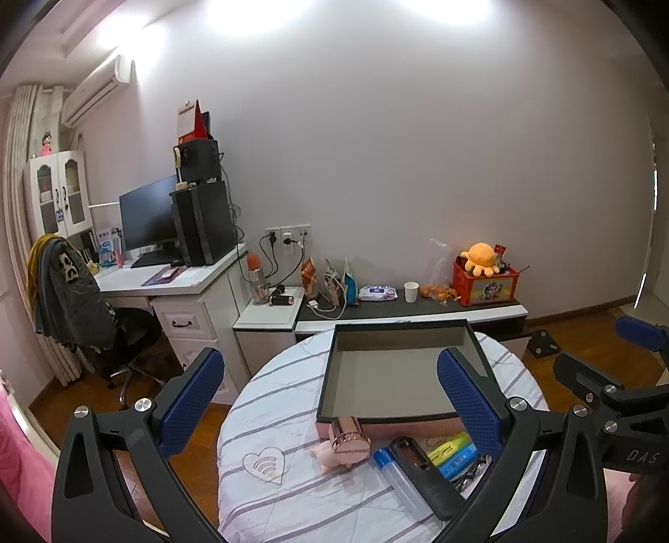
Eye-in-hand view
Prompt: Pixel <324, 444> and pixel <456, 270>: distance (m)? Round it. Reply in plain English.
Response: About 1.2 m apart.

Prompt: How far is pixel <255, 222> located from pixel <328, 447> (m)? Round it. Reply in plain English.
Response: About 1.2 m.

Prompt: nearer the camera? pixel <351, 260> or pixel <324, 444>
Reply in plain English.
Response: Pretty sure it's pixel <324, 444>.

